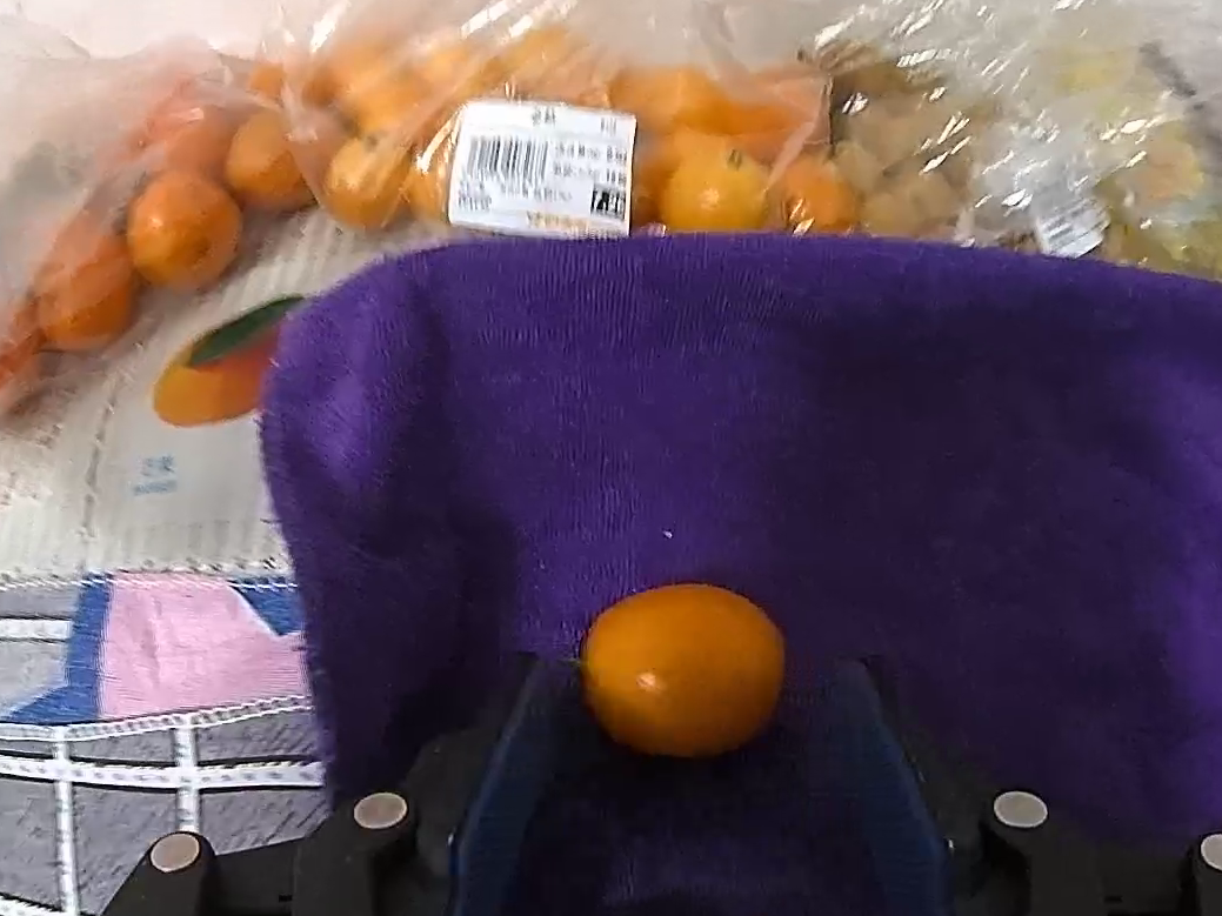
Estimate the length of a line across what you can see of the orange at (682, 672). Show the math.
Physical span ≈ 3.0 cm
Edges: (682, 584), (682, 756)
Apparent span = 756 - 584 = 172 px
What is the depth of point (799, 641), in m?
0.150
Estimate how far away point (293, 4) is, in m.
0.179
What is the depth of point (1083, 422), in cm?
18.4
